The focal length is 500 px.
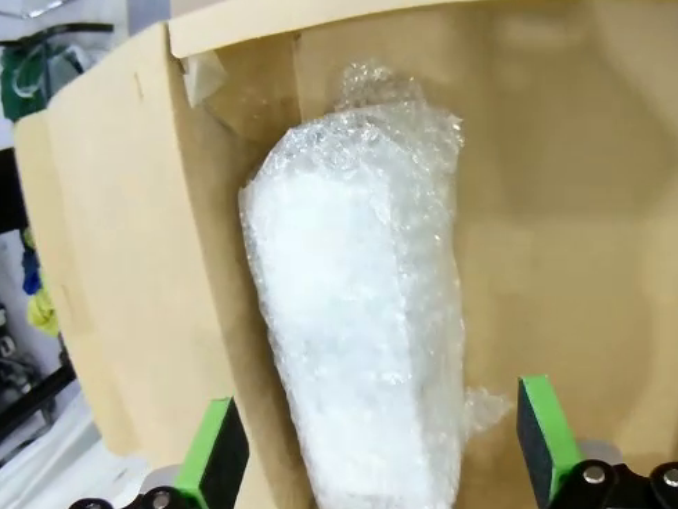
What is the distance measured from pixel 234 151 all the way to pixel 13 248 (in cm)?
199.1

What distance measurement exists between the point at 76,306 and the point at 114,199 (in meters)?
0.128

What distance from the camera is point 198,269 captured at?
0.163m

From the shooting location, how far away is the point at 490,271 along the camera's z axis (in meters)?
0.215

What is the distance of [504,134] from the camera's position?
0.193 m

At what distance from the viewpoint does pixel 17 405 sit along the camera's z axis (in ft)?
4.250

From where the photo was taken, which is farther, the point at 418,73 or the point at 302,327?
the point at 418,73

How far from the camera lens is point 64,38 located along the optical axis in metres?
1.209

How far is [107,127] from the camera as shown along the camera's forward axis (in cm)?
17.7

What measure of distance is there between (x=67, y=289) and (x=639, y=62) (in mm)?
323

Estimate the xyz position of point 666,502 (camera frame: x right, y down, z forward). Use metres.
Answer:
(0.064, 0.049, 0.076)

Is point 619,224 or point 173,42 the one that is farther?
point 619,224

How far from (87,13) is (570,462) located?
5.387ft

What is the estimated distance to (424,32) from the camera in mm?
190

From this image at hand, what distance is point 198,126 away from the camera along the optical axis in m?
0.156

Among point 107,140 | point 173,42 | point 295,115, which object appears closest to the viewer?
point 173,42

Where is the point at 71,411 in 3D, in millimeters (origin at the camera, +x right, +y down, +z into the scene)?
(-930, 533, 1512)

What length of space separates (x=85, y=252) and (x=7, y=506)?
4.569ft

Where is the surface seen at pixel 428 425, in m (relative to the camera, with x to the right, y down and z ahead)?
(0.032, 0.063, 0.176)

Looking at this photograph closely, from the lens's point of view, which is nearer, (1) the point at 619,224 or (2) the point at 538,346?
(1) the point at 619,224

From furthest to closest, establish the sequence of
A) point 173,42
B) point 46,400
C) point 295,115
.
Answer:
point 46,400
point 295,115
point 173,42

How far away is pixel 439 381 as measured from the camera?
0.582 ft

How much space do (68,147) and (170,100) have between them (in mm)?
113
